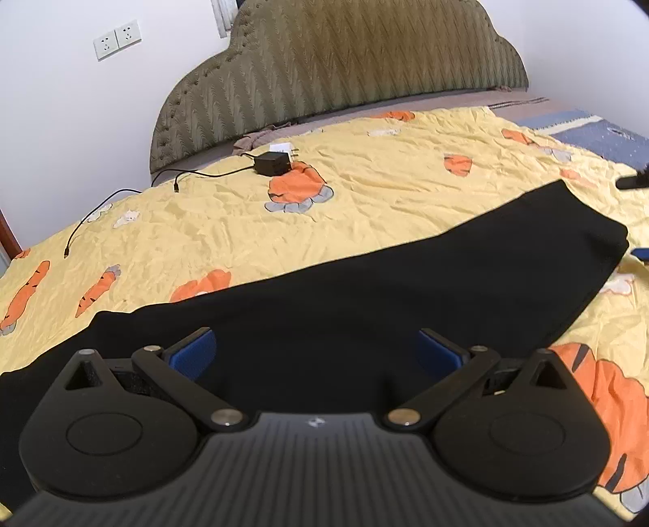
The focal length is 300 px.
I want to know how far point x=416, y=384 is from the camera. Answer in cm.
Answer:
17.1 cm.
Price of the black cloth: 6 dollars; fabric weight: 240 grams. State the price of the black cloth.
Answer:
The black cloth costs 6 dollars.
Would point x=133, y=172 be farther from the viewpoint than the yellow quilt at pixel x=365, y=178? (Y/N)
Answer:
Y.
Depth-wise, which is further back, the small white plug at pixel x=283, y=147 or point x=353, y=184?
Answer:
The small white plug at pixel x=283, y=147.
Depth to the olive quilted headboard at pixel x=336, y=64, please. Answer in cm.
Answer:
99.6 cm.
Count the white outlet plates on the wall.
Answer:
There are two white outlet plates on the wall.
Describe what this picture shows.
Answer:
A gripper faces a bed with a padded headboard, where a black cloth and a corded black adapter lie on a yellow cover patterned with orange shapes.
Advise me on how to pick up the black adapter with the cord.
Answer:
Grip the adapter by its solid body rather than pulling on the cord, so the cord isn't strained.
